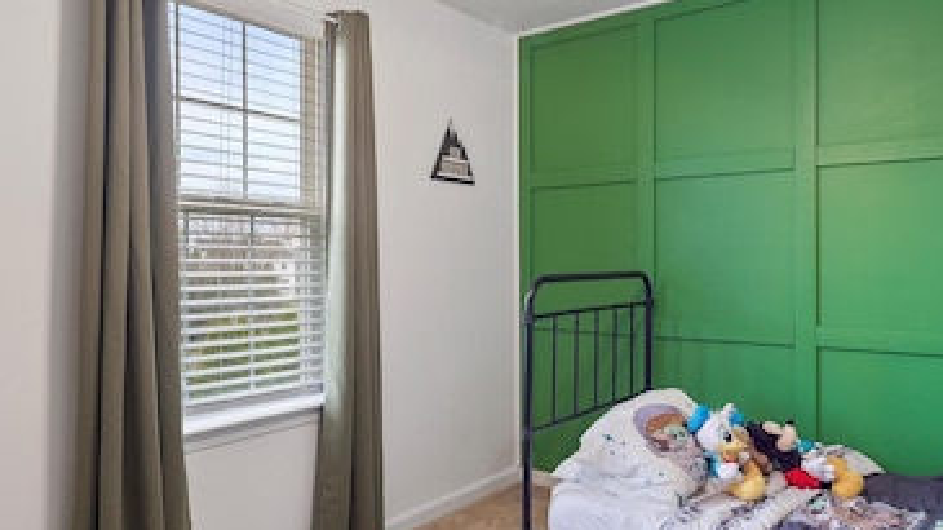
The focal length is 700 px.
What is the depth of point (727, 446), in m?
2.452
